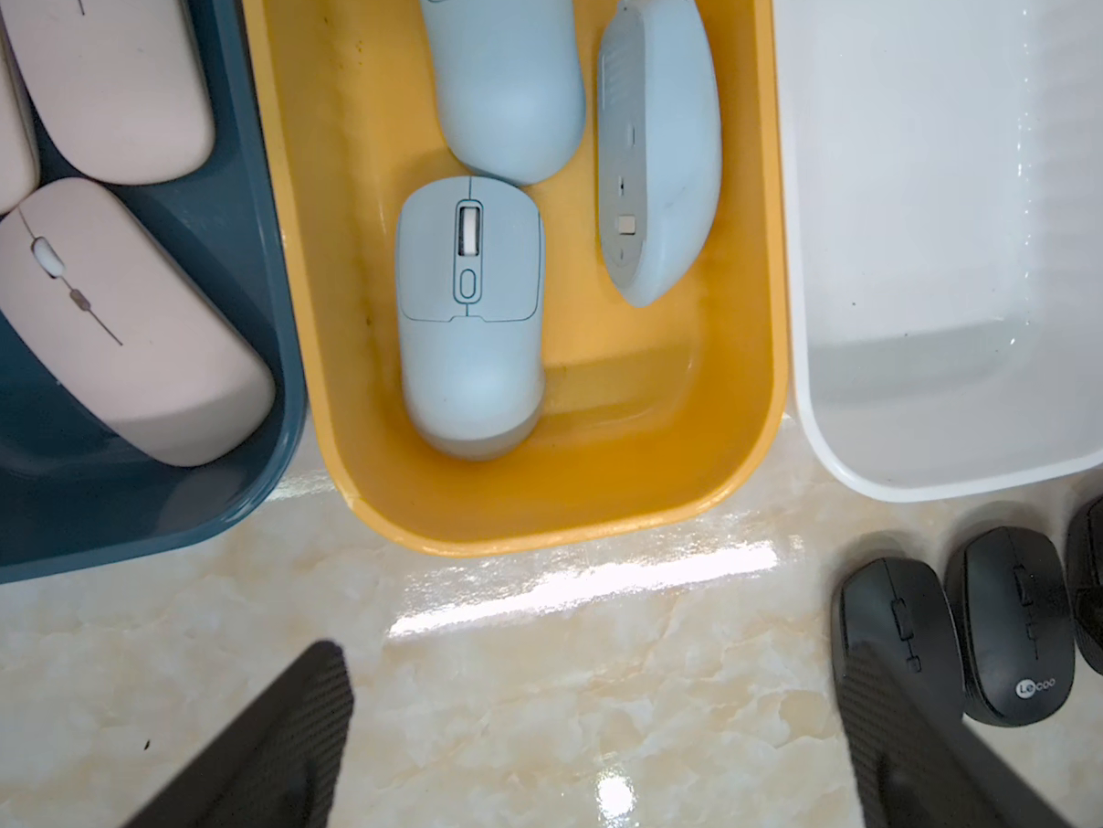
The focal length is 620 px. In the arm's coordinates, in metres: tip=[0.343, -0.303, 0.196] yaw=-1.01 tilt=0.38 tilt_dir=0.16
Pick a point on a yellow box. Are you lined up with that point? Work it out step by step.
Yellow box: at (556, 528)
Going straight down, the gripper lands at: (540, 416)
Gap right in the image ≈ 0.003 m
Gap up in the image ≈ -0.028 m
Image right, in the arm's axes = (cos(yaw), sin(yaw)) = (cos(-1.01), sin(-1.01)) = (0.532, -0.847)
Image up, in the arm's axes = (-sin(yaw), cos(yaw)) = (0.847, 0.532)
Move = gap right × image right + gap up × image up = 0.003 × (0.532, -0.847) + (-0.028) × (0.847, 0.532) = (-0.022, -0.017) m
New position = tip + move = (0.343, -0.303) + (-0.022, -0.017) = (0.321, -0.320) m
Length of the move = √((-0.022)² + (-0.017)²) = 0.028 m
Lined up (within 0.02 m)? 0.028 ≥ 0.02, so no
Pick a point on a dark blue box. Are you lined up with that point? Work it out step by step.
Dark blue box: at (15, 556)
Going straight down, the gripper lands at: (540, 416)
Gap right in the image ≈ -0.169 m
Gap up in the image ≈ -0.026 m
Image right, in the arm's axes = (cos(yaw), sin(yaw)) = (cos(-1.01), sin(-1.01)) = (0.532, -0.847)
Image up, in the arm's axes = (-sin(yaw), cos(yaw)) = (0.847, 0.532)
Move = gap right × image right + gap up × image up = -0.169 × (0.532, -0.847) + (-0.026) × (0.847, 0.532) = (-0.112, 0.129) m
New position = tip + move = (0.343, -0.303) + (-0.112, 0.129) = (0.231, -0.174) m
Length of the move = √((-0.112)² + 0.129²) = 0.171 m
Lined up (within 0.02 m)? 0.171 ≥ 0.02, so no
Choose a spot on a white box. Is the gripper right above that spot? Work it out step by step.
White box: at (974, 475)
Going straight down, the gripper lands at: (540, 416)
Gap right in the image ≈ 0.167 m
Gap up in the image ≈ -0.018 m
Image right, in the arm's axes = (cos(yaw), sin(yaw)) = (cos(-1.01), sin(-1.01)) = (0.532, -0.847)
Image up, in the arm's axes = (-sin(yaw), cos(yaw)) = (0.847, 0.532)
Move = gap right × image right + gap up × image up = 0.167 × (0.532, -0.847) + (-0.018) × (0.847, 0.532) = (0.074, -0.151) m
New position = tip + move = (0.343, -0.303) + (0.074, -0.151) = (0.417, -0.454) m
Length of the move = √(0.074² + (-0.151)²) = 0.168 m
Lined up (within 0.02 m)? 0.168 ≥ 0.02, so no
